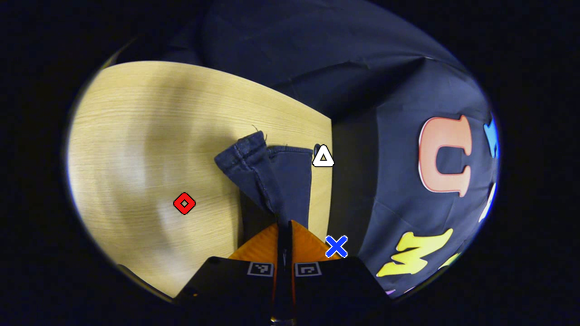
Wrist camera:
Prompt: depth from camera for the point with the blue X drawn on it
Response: around 50.8 centimeters

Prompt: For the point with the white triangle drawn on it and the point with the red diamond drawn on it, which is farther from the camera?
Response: the point with the white triangle drawn on it

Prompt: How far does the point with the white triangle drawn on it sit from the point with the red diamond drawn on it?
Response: around 40.0 centimeters

